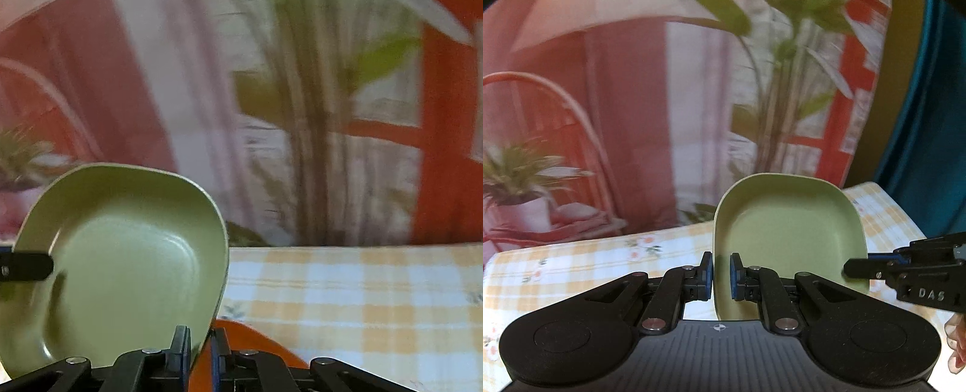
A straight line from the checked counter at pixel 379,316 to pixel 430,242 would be 15.1 cm long.
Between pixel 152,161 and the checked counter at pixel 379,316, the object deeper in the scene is pixel 152,161.
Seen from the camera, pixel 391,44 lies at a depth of 28.2 cm.
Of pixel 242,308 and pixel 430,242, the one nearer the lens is pixel 242,308.
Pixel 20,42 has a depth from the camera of 35.9 cm.
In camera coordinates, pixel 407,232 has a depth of 38.4 cm.
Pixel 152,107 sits 39.4 cm from the camera.
